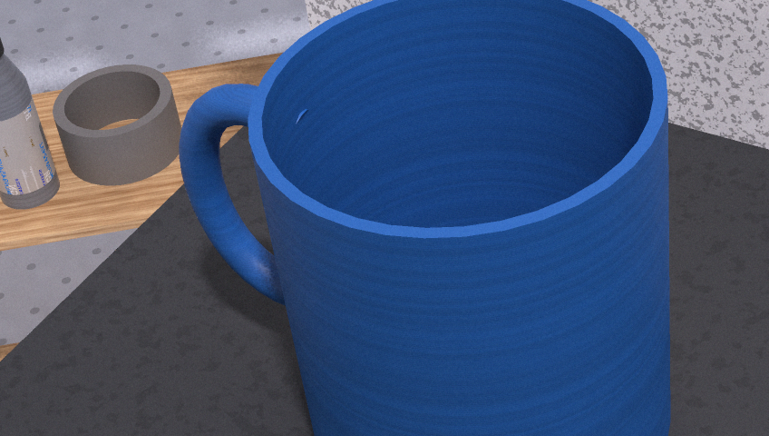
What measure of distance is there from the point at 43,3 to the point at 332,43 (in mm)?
1723

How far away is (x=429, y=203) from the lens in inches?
16.36

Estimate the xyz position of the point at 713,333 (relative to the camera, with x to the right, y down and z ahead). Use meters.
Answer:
(0.085, 0.030, 0.420)

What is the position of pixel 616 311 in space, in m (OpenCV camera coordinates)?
(0.048, 0.019, 0.339)

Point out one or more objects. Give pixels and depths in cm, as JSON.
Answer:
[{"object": "mug", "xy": [458, 156], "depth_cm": 40.7}]

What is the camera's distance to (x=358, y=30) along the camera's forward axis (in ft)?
1.23

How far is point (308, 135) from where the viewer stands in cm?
37.8

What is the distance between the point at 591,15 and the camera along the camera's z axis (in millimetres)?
363

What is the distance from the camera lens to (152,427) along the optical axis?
419 mm

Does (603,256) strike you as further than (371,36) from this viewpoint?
No

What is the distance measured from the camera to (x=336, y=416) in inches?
14.41

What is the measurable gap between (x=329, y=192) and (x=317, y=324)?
0.177 feet

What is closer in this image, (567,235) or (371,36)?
(567,235)

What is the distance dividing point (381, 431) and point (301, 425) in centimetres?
6.1

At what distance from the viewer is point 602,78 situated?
1.218 feet

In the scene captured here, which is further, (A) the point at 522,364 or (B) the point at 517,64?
(B) the point at 517,64

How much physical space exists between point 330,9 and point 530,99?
163 mm

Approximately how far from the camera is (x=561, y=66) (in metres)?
0.38
